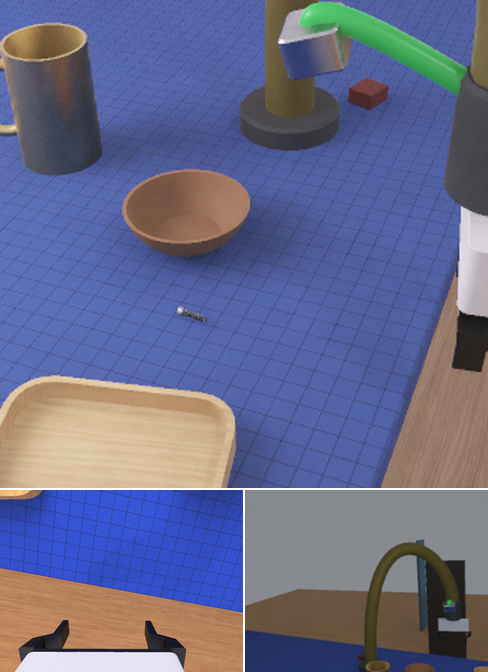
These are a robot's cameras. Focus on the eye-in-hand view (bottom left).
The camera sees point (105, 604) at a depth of 1.04 metres.
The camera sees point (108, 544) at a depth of 0.20 metres.
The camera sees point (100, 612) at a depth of 1.06 metres.
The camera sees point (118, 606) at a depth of 1.05 metres.
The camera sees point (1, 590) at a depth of 1.01 metres.
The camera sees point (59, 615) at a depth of 1.06 metres.
